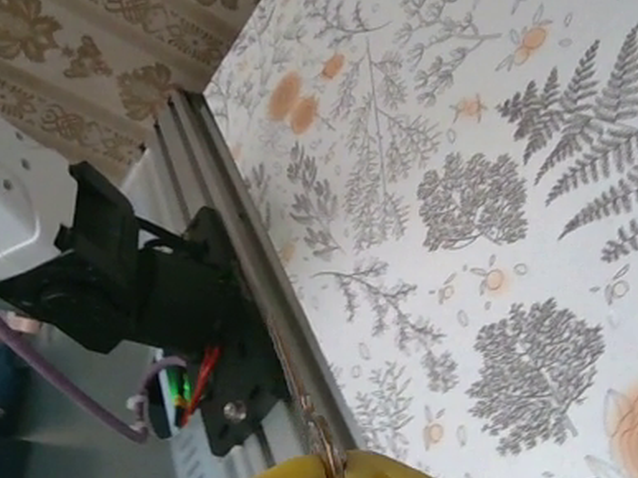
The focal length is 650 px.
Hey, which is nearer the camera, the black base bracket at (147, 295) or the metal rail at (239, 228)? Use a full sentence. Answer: Depth-wise, of the black base bracket at (147, 295) and the metal rail at (239, 228), the nearer is the black base bracket.
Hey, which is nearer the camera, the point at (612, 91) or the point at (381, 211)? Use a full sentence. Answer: Depth-wise, of the point at (612, 91) and the point at (381, 211), the nearer is the point at (612, 91).
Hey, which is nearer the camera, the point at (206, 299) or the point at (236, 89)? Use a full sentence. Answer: Depth-wise, of the point at (206, 299) and the point at (236, 89), the nearer is the point at (206, 299).
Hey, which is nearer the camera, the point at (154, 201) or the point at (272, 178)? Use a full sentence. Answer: Depth-wise, of the point at (154, 201) and the point at (272, 178), the nearer is the point at (272, 178).
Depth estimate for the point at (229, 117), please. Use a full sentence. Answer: In camera coordinates, the point at (229, 117) has a depth of 21.8 inches.
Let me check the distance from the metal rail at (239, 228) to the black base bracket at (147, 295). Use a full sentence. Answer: The straight-line distance between the metal rail at (239, 228) and the black base bracket at (147, 295) is 4.0 inches.
